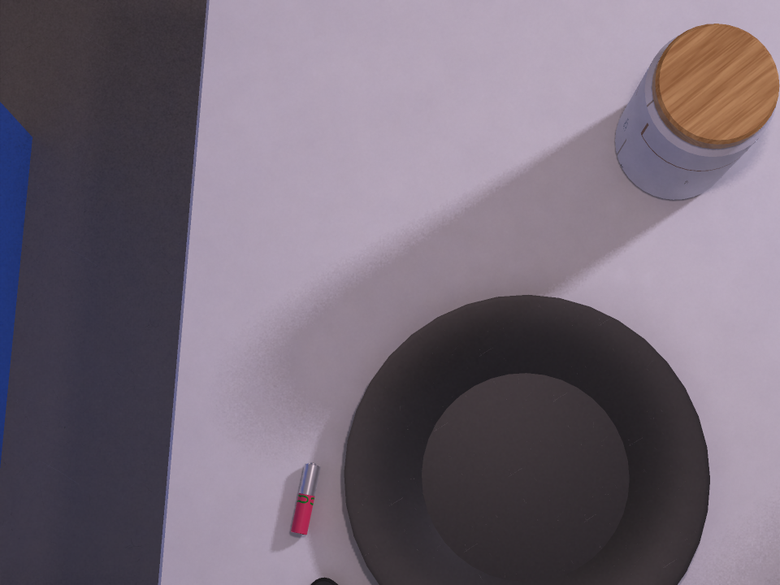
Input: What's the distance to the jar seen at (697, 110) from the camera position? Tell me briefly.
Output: About 92.1 cm from the camera.
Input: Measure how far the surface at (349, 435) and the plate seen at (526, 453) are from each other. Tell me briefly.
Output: Roughly 11.3 cm in a straight line.
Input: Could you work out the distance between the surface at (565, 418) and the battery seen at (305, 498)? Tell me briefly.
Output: Somewhere around 17.3 cm.
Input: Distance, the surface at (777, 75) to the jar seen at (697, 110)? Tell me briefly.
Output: They're about 5.0 cm apart.
